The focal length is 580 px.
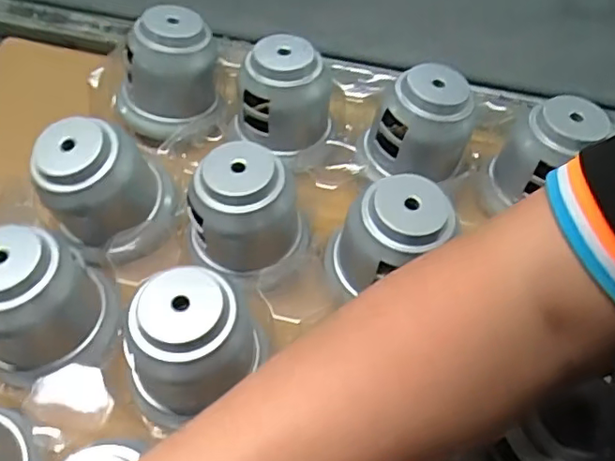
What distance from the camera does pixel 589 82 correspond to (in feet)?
2.315

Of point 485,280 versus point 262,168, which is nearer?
point 485,280

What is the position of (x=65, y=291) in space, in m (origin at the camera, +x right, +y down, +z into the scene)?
(-0.147, 0.037, 0.351)

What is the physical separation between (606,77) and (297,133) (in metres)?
0.449

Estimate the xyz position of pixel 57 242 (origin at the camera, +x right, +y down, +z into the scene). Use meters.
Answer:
(-0.153, 0.007, 0.355)

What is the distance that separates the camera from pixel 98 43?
746mm

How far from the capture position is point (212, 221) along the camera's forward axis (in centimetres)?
37.8

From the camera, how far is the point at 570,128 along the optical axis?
0.418 m

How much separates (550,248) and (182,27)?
35.8cm

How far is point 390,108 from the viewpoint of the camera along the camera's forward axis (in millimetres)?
443

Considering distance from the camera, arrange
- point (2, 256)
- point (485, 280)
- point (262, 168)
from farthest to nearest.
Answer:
1. point (262, 168)
2. point (2, 256)
3. point (485, 280)

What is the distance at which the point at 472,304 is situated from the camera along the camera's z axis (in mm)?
219

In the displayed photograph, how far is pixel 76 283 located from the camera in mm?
361

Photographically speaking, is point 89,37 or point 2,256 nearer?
point 2,256

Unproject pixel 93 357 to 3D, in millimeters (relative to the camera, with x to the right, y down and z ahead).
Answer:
(-136, 81, 368)

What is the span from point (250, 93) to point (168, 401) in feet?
0.766

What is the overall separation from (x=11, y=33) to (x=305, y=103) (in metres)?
0.543

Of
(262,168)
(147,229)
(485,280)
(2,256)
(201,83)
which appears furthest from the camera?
(201,83)

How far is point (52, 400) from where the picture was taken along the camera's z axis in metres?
0.354

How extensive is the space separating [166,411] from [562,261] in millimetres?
248

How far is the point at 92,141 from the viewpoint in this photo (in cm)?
38.5

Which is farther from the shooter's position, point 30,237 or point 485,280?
point 30,237

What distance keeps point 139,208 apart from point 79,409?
14.6 cm
